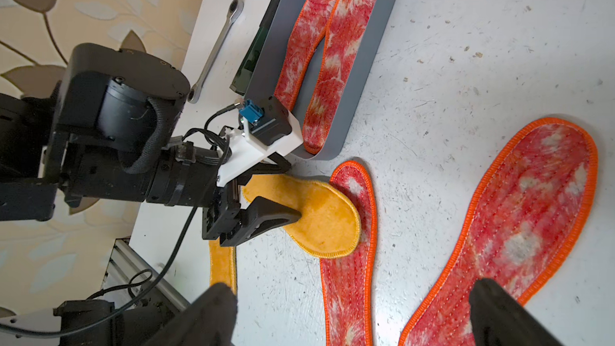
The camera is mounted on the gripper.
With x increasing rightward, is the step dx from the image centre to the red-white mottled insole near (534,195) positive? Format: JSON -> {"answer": "yes"}
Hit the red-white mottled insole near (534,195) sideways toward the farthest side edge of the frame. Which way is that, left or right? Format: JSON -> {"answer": "left"}
